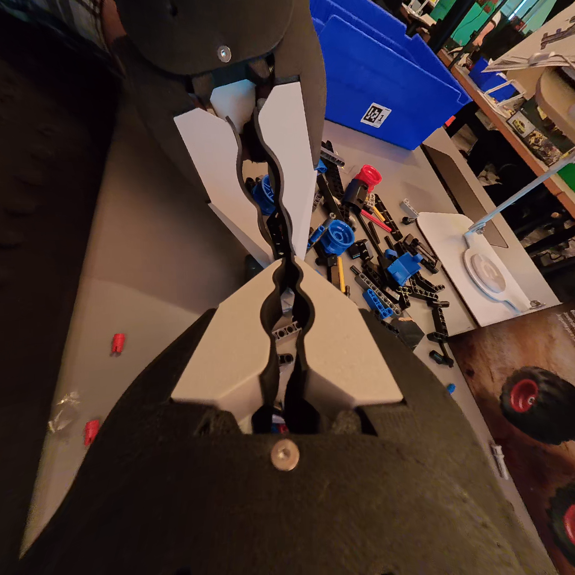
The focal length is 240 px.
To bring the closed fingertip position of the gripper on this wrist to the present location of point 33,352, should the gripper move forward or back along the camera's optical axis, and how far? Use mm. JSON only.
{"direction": "back", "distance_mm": 42}

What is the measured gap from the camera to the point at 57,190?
0.473ft

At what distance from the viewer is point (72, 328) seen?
132mm

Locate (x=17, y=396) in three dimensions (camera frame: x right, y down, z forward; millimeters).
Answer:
(-114, 46, 102)

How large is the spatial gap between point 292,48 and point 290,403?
19.5 cm

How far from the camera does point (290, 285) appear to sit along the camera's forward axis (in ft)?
0.439

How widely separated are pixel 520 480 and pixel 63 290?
363 mm

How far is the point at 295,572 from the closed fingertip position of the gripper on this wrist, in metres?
0.130

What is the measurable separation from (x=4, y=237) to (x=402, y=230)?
361 mm

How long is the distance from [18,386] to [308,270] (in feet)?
0.446

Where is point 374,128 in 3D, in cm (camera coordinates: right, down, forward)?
(14.4, -26.5, 40.1)

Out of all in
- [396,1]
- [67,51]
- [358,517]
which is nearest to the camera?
[358,517]

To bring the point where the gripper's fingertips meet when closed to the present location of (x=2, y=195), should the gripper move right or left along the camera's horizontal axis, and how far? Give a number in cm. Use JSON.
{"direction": "left", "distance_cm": 15.2}

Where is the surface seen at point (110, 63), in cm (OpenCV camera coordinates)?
(-13.9, -17.6, 19.0)

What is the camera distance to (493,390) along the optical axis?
22.0 centimetres

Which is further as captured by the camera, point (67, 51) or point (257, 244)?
point (67, 51)

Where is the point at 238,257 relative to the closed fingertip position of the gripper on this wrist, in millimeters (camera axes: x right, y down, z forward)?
(-40, -9, 45)

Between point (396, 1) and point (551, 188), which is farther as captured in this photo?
point (396, 1)

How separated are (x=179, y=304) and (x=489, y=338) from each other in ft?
0.880

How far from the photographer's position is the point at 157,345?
0.145 m

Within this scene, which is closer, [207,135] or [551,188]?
[207,135]

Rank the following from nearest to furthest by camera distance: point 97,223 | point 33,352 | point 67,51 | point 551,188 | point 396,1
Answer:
1. point 33,352
2. point 97,223
3. point 67,51
4. point 551,188
5. point 396,1

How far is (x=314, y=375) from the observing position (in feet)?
0.230

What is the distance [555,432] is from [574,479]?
0.099 ft

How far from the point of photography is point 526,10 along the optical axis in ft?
13.373

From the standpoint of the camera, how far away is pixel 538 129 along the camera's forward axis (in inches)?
53.35

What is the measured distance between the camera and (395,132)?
0.416 metres
